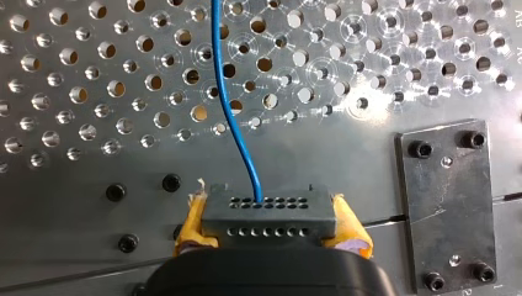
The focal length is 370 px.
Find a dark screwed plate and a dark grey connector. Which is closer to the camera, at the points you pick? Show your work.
Dark screwed plate: at (446, 209), depth ≈ 21.4 cm
Dark grey connector: at (267, 213), depth ≈ 11.2 cm
Depths: 11.2 < 21.4
Closer: dark grey connector
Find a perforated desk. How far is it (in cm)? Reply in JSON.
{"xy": [74, 93], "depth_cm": 19.6}
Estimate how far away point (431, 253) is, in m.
0.218
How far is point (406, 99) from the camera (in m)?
0.207
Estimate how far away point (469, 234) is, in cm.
21.7
